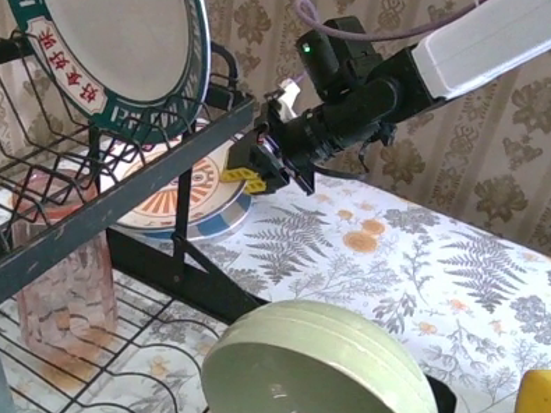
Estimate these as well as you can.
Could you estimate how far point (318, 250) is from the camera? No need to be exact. Approximately 0.64 m.
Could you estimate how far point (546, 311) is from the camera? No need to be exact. Approximately 0.61 m.
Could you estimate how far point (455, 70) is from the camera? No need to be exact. Approximately 0.46 m.
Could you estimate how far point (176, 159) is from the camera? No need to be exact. Approximately 0.29 m.
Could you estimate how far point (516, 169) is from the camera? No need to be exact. Approximately 0.73 m.
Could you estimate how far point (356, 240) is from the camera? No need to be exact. Approximately 0.67 m.
